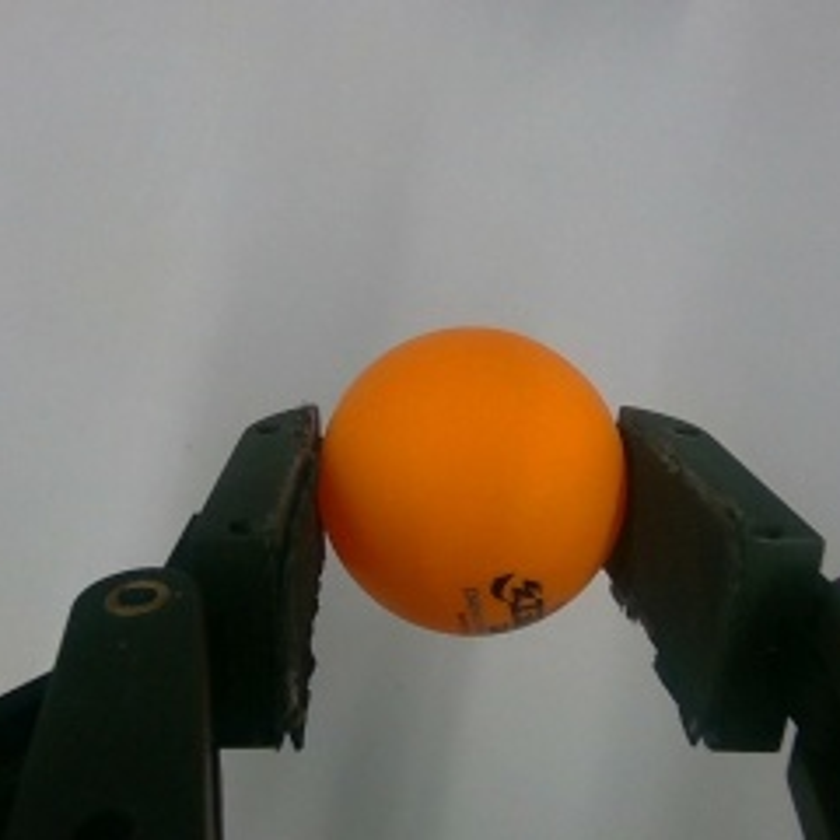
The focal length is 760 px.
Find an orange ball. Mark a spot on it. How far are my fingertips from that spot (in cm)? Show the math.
Where the fingertips would meet: pixel (471, 464), depth ≈ 11.2 cm
Orange ball: pixel (470, 453), depth ≈ 7.5 cm
Forward = object depth − fingertip depth = 7.5 − 11.2 = -3.7 cm
Right of the fingertips ≈ -0.4 cm
Down from the fingertips ≈ -0.3 cm
Distance = √(forward² + right² + down²) = √((-3.7)² + (-0.4)² + (-0.3)²) = 3.7 cm
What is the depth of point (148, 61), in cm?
31.2
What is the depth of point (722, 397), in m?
0.228
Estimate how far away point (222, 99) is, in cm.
29.8
